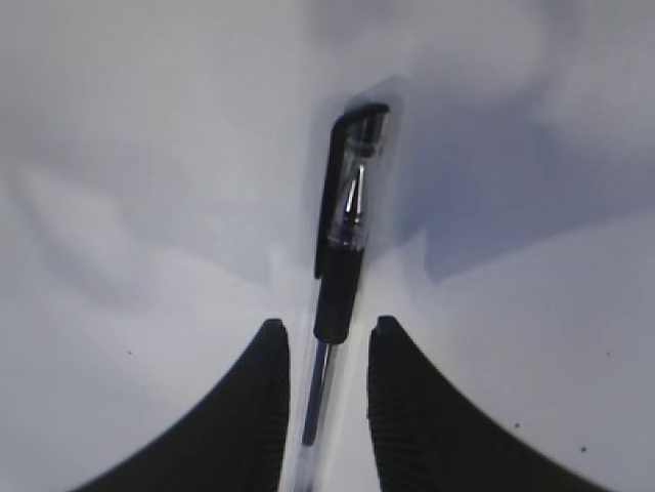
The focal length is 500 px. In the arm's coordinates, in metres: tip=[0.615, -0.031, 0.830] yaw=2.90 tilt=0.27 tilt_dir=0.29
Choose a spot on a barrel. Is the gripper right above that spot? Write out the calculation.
Barrel: at (325, 326)
Spot straight below the gripper: (339, 284)
Offset right in the image ≈ -0.003 m
Offset up in the image ≈ -0.014 m
Image right, in the arm's axes = (cos(yaw), sin(yaw)) = (cos(2.90), sin(2.90)) = (-0.971, 0.239)
Image up, in the arm's axes = (-sin(yaw), cos(yaw)) = (-0.239, -0.971)
Move = offset right × image right + offset up × image up = -0.003 × (-0.971, 0.239) + (-0.014) × (-0.239, -0.971) = (0.006, 0.013) m
New position = tip + move = (0.615, -0.031) + (0.006, 0.013) = (0.621, -0.018) m
Distance to move = √(0.006² + 0.013²) = 0.014 m
Lined up (within 0.02 m)? 0.014 < 0.02, so yes
